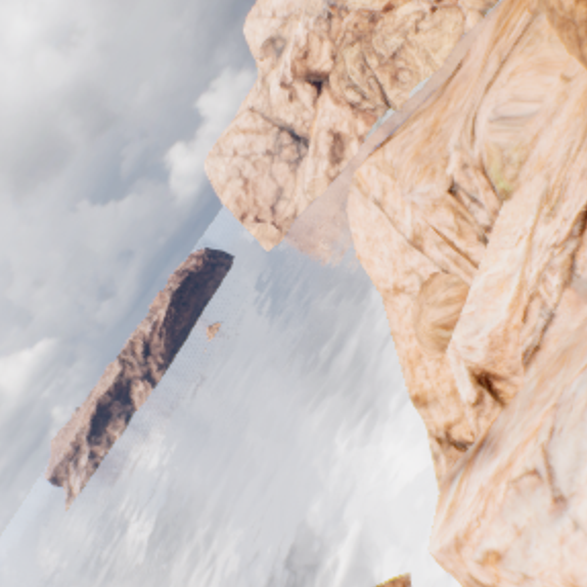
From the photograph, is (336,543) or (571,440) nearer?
(571,440)

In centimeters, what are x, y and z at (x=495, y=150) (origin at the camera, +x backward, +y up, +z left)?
(-1884, 411, -582)

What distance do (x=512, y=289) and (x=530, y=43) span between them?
7.23 metres

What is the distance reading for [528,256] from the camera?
1657 cm

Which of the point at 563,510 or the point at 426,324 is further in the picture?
the point at 426,324

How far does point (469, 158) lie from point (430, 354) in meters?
16.1

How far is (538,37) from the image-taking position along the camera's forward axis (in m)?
18.4

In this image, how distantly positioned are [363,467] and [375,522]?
292 inches

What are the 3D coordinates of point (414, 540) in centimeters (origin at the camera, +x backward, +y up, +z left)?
(-4577, -1714, -840)

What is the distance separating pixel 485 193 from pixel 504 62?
3.92 metres

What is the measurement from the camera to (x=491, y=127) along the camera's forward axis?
18.8 metres

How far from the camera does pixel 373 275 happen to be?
37.4m

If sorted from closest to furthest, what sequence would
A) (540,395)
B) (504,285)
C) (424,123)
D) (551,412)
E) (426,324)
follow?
(551,412), (540,395), (504,285), (424,123), (426,324)

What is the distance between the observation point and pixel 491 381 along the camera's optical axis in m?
16.7

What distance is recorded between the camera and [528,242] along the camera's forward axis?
16.8m

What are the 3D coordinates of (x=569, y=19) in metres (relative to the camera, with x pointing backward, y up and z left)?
(-16.74, 6.98, -7.04)

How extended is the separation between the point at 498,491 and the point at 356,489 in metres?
50.1

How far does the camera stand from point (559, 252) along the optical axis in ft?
48.4

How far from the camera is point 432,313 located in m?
31.8

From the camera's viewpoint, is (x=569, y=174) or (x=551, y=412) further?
(x=569, y=174)

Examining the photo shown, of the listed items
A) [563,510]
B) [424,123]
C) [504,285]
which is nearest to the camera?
[563,510]

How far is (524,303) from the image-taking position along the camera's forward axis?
633 inches

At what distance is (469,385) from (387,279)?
19403 millimetres
